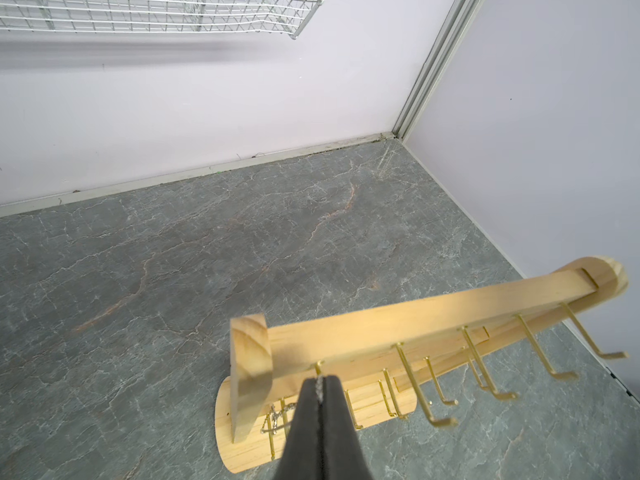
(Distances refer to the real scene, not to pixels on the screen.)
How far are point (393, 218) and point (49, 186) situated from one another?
581 mm

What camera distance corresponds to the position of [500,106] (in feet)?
1.899

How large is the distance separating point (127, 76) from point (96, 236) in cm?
21.2

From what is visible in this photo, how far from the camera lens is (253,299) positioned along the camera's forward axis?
40.0cm

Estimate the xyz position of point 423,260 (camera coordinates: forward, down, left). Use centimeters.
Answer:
(52.5, 3.6, -19.2)

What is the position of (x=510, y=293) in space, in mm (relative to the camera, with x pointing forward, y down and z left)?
(155, 27, -103)

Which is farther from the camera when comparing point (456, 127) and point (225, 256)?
point (456, 127)

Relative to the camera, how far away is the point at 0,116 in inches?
12.95

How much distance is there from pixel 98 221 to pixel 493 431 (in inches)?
24.60

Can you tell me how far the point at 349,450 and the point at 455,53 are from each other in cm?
76.6

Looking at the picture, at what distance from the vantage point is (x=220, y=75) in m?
0.428

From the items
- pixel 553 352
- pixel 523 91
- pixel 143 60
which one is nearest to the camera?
pixel 143 60

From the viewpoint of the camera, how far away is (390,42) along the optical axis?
1.822ft

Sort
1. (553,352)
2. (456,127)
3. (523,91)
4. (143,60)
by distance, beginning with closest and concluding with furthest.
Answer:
(143,60)
(553,352)
(523,91)
(456,127)

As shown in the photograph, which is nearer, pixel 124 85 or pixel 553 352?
pixel 124 85

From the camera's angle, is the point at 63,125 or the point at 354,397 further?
the point at 63,125

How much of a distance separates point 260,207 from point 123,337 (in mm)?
267

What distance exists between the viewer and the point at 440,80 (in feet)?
2.180

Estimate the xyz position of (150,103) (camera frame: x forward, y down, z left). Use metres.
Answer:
(0.405, -0.191, 0.253)

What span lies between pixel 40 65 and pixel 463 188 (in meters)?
0.776

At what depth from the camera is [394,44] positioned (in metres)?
0.566

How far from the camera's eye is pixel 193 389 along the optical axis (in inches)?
12.76

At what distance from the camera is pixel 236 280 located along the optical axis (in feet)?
1.342
